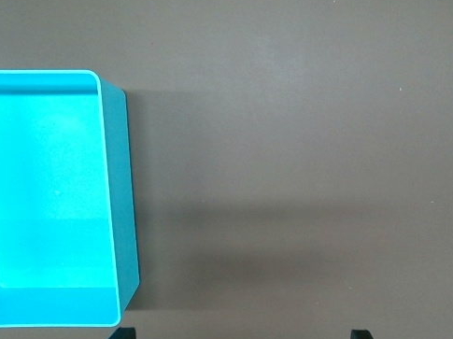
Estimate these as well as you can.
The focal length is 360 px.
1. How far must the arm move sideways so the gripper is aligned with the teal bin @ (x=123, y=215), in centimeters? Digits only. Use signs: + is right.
-18.8
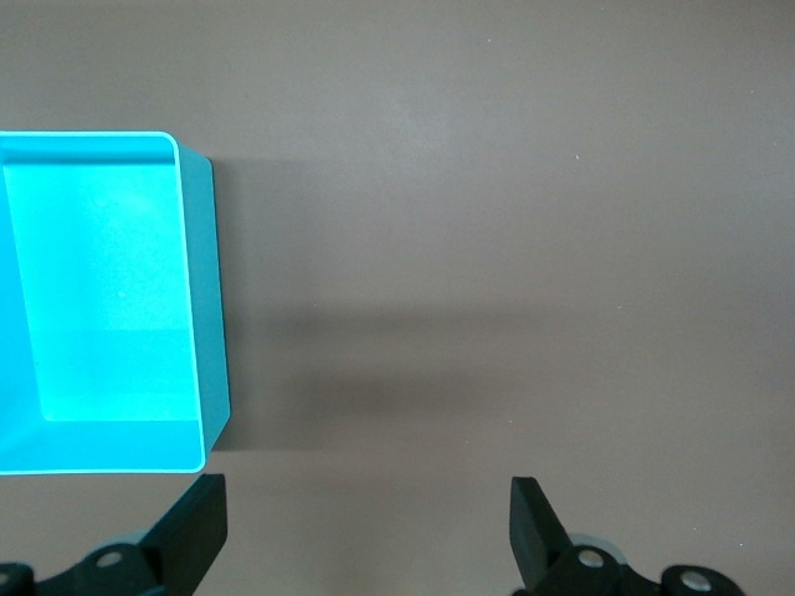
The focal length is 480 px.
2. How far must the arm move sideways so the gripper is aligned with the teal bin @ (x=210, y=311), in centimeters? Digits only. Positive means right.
-18.9
